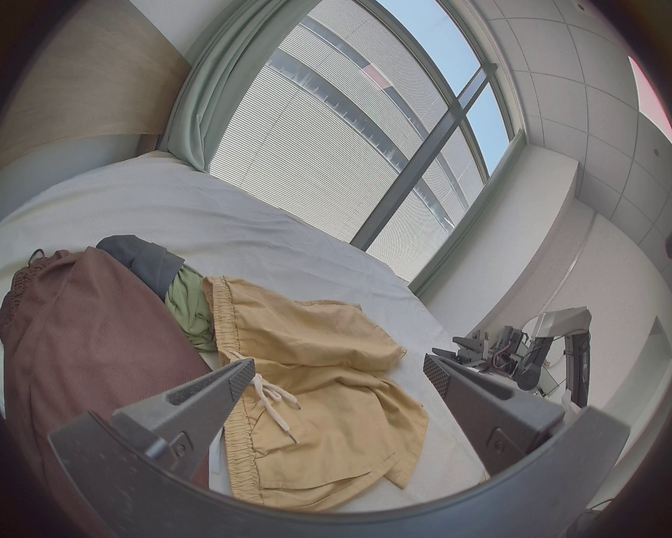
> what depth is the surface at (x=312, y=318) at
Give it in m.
0.371 m
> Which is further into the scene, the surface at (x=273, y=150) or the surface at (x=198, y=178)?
the surface at (x=273, y=150)
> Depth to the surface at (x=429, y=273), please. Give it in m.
1.952 m
